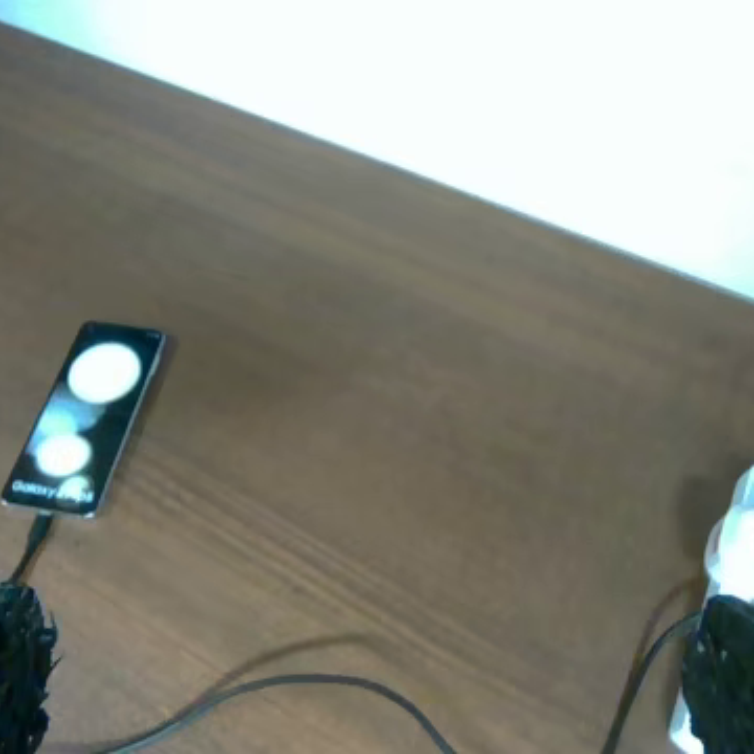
Input: Quick one: depth of the phone?
Output: 49cm
Input: Figure out the length of the phone.
Output: 16cm
